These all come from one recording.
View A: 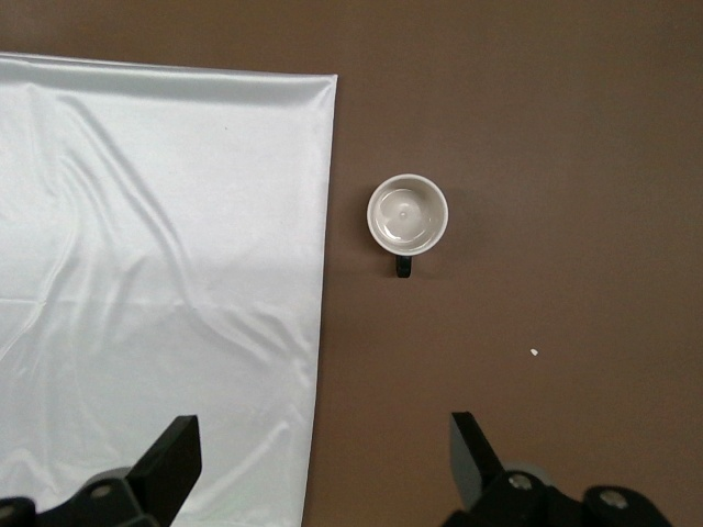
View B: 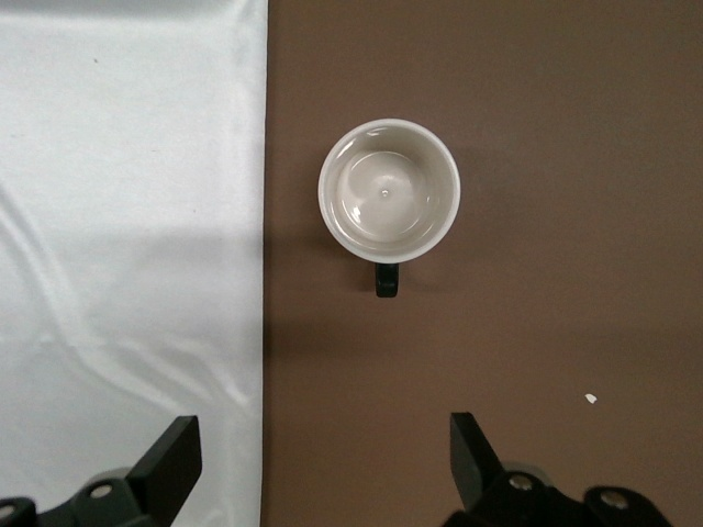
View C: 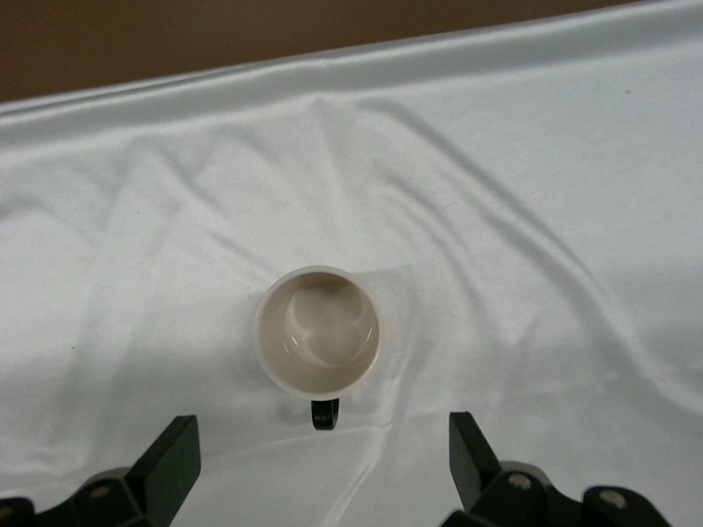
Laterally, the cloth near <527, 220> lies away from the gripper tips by 16.8 centimetres right.
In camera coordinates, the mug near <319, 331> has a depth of 38.3 centimetres.
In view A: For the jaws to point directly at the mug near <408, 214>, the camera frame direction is up.
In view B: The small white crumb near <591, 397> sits 32.0 centimetres from the gripper's fingertips.
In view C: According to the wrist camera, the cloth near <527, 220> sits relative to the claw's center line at 7.5 centimetres up.
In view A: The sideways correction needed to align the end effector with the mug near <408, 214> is 8.8 centimetres right.
